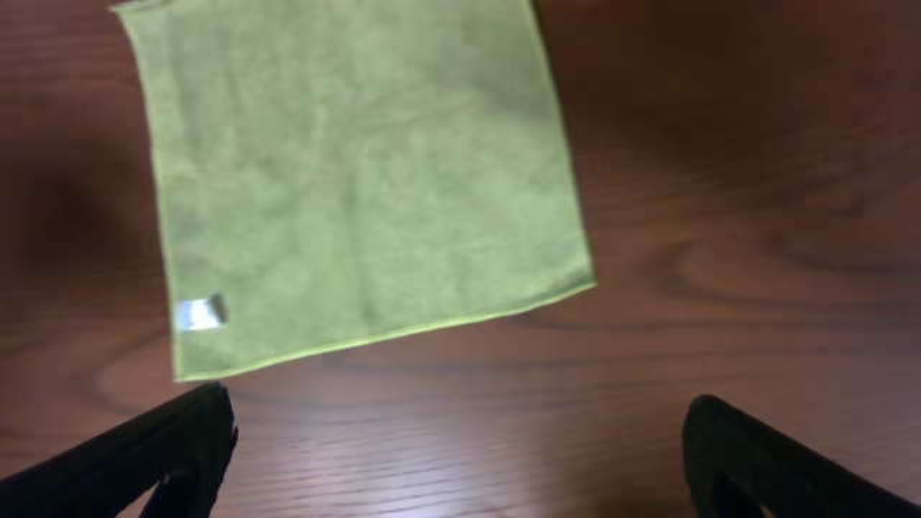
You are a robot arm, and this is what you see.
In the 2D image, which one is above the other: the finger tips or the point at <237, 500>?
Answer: The finger tips appear above the point at <237, 500> in the 2D image.
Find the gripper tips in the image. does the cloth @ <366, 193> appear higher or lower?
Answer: In the image, the cloth @ <366, 193> appears higher than the gripper tips.
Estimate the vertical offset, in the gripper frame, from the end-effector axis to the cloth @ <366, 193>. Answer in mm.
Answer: It's 27 mm down in the gripper's frame.
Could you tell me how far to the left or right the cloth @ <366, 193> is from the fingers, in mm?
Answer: Around 66 mm to the left.
